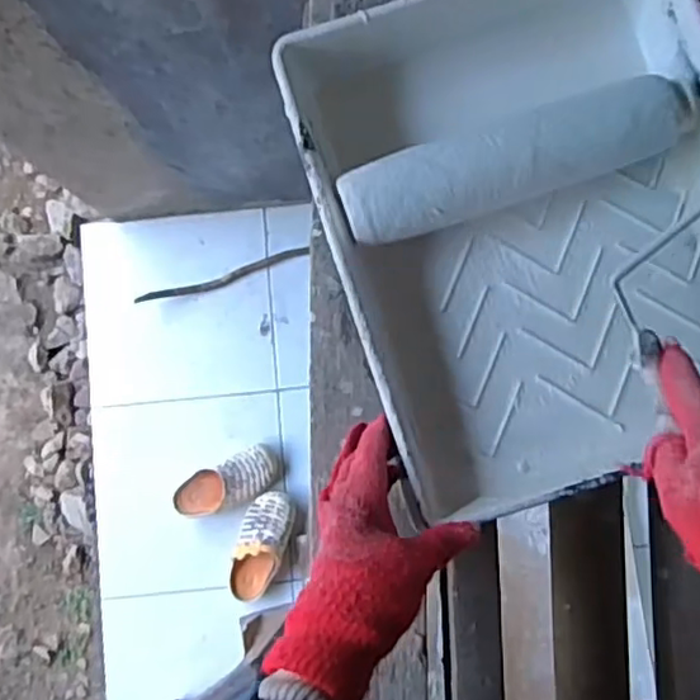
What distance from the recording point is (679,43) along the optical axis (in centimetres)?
51.7

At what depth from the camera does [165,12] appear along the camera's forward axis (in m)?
0.974

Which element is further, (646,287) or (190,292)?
(190,292)

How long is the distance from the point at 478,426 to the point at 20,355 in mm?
1534

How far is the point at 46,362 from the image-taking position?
1793mm

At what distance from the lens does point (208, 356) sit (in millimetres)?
1677

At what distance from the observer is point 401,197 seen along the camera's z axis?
0.495 m

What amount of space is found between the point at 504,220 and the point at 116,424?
1.293m

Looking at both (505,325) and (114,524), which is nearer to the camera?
(505,325)

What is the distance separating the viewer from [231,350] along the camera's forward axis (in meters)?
1.668

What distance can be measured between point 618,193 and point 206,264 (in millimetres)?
1244

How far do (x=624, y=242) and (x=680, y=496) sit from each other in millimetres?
212

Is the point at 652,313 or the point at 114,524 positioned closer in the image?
the point at 652,313

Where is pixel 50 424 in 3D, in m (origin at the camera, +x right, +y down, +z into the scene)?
(-0.672, 0.169, 1.764)

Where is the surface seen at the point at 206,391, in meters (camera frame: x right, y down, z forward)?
(-0.311, 0.091, 1.679)

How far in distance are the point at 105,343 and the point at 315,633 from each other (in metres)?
1.383

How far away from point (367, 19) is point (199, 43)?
1.980 feet

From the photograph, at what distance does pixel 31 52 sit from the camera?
1.033 metres

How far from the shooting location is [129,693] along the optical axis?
162.1cm

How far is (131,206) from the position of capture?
1636 millimetres

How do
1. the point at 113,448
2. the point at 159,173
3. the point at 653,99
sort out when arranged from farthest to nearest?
the point at 113,448 → the point at 159,173 → the point at 653,99

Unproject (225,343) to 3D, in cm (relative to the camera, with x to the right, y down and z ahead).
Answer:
(-26.8, -1.4, 167.0)

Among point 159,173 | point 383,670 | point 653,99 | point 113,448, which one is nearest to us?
point 653,99
